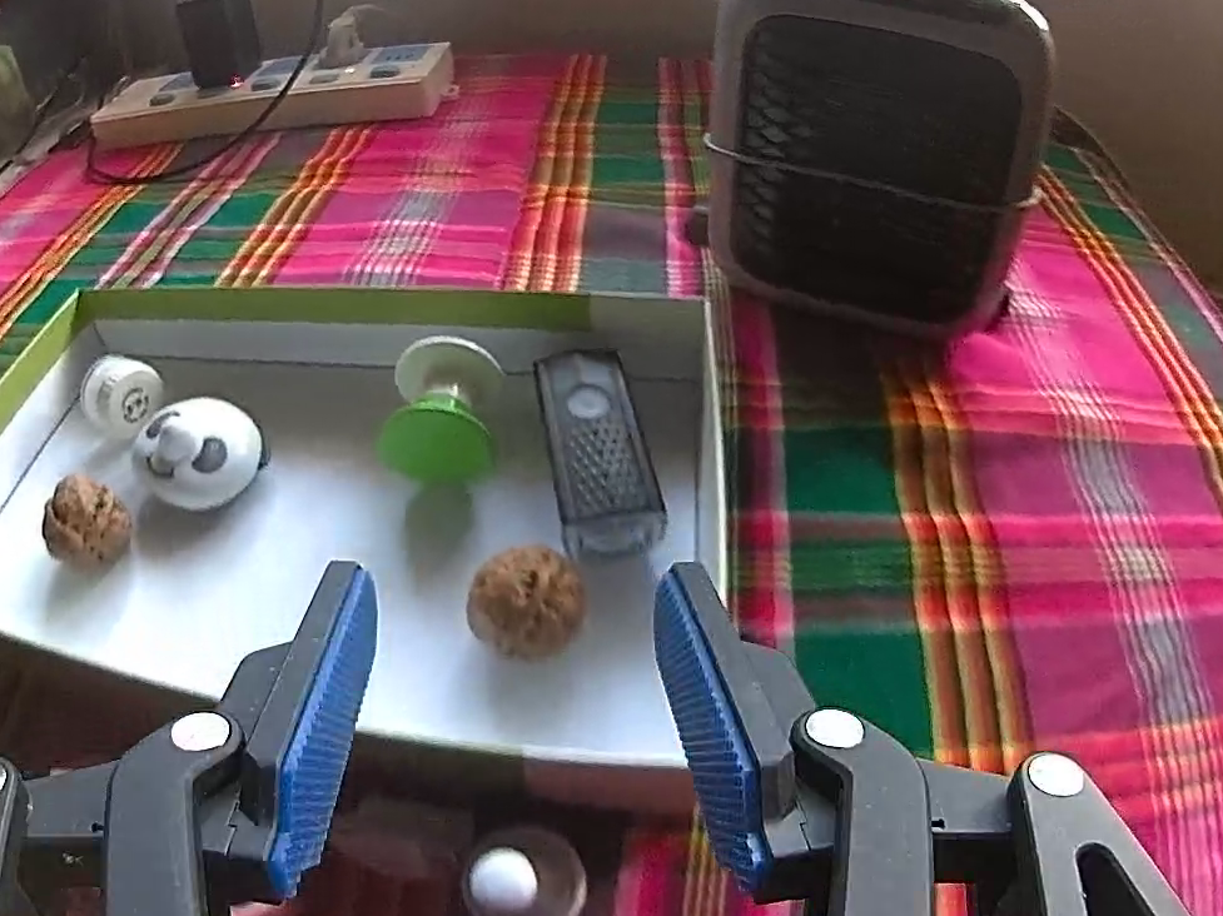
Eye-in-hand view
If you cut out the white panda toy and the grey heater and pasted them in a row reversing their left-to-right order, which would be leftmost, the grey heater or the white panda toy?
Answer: the grey heater
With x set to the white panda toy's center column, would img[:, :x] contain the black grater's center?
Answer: no
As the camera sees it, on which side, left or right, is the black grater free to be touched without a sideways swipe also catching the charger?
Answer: right
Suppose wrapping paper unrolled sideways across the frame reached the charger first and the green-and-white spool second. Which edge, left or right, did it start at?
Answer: left
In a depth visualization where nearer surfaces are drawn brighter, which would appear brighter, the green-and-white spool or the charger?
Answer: the green-and-white spool
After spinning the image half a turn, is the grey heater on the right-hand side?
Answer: no
